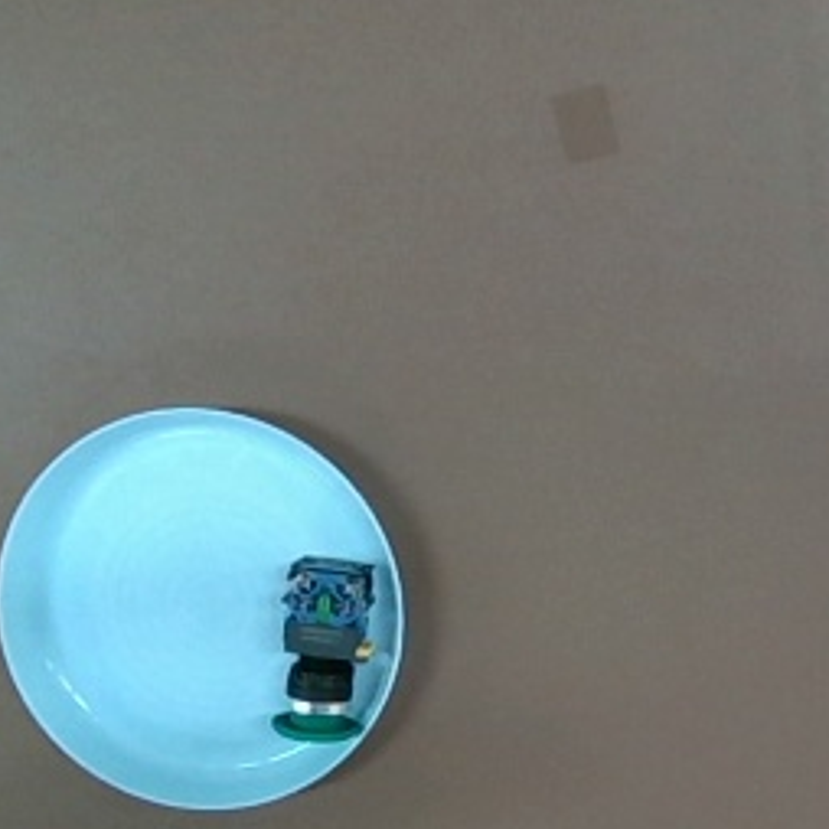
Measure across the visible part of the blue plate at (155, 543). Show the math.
Actual size ≈ 18.1 cm
Edges: (200, 409), (200, 807)
Apparent size = 807 − 409 = 398 px
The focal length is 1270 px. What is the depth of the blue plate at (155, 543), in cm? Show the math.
Depth = focal length × actual size ÷ apparent size = 1270 × 18.1 ÷ 398 = 57.8 cm
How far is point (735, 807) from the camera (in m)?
0.587
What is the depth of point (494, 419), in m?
0.565
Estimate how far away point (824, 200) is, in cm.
54.5
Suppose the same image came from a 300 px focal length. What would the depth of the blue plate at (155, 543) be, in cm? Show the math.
Depth = focal length × actual size ÷ apparent size = 300 × 18.1 ÷ 398 = 13.6 cm
